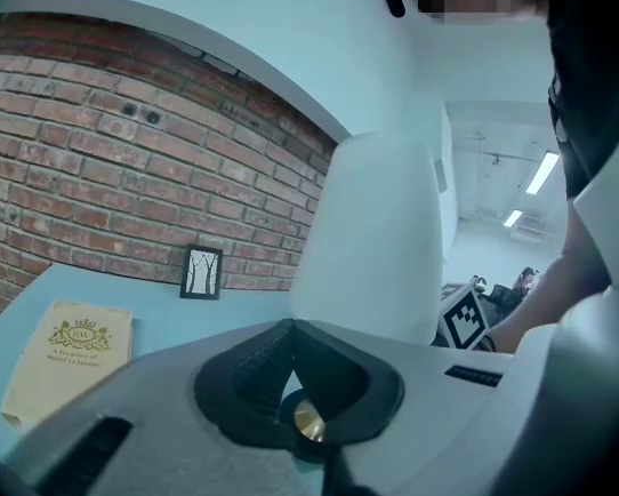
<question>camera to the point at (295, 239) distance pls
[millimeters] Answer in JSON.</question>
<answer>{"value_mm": 700}</answer>
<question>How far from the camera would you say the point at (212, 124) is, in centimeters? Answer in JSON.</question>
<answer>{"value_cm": 37.4}</answer>
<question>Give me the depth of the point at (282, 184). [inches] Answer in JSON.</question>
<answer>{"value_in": 23.2}</answer>
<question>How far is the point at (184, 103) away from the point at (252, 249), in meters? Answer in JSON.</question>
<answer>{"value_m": 0.506}</answer>
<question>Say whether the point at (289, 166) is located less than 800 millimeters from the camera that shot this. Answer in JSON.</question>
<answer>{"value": true}</answer>
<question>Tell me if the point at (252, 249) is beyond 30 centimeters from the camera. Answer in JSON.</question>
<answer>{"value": true}</answer>
